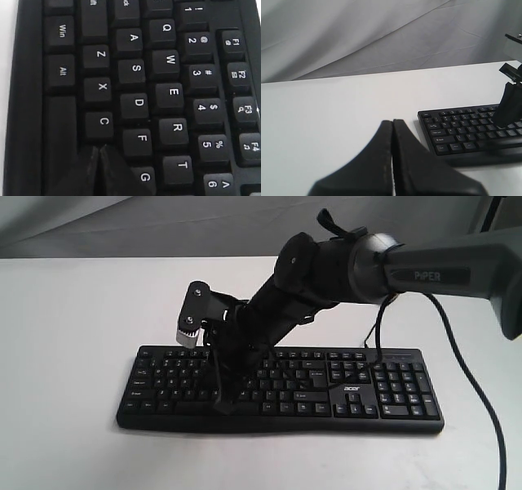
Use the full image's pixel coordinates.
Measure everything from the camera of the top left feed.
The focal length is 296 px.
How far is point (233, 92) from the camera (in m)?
0.159
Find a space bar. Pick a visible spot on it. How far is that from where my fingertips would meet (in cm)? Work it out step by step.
Where the fingertips would meet: at (98, 182), depth ~ 12.0 cm
Space bar: at (60, 141), depth ~ 15.1 cm
Ahead = object depth - fingertip depth = 15.1 - 12.0 = 3.1 cm
Right of the fingertips ~ -1.9 cm
Down from the fingertips ~ -1.2 cm
Straight-line distance = sqrt(ahead**2 + right**2 + down**2) = sqrt(3.1**2 + (-1.9)**2 + (-1.2)**2) = 3.8 cm
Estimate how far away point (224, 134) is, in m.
0.153
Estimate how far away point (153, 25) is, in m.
0.167
